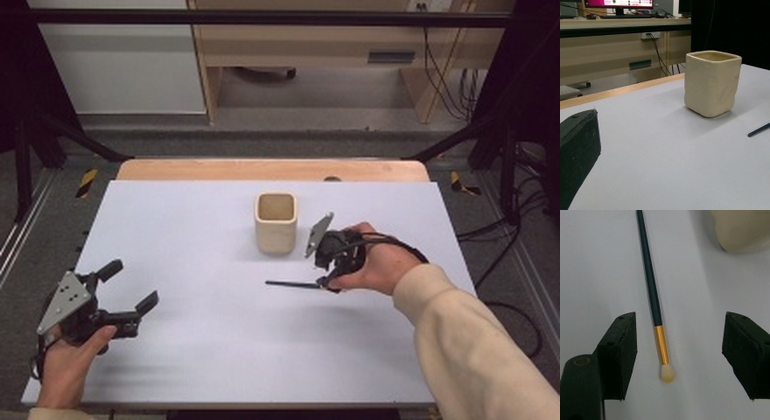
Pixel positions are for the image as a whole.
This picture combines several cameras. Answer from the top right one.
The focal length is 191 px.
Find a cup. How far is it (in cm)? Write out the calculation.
Position in the image: (711, 83)
Edges: (684, 82), (737, 86)
Span in pixels = √((737 - 684)² + (86 - 82)²) = 53 px
True span ≈ 9.6 cm
Distance = focal length · true span / span in pixels = 191 · 9.6 / 53 = 34.6 cm
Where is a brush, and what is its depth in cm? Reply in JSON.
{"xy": [766, 127], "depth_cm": 32.7}
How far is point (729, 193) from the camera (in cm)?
20.9
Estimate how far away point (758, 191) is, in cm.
21.1
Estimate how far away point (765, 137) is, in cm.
30.1
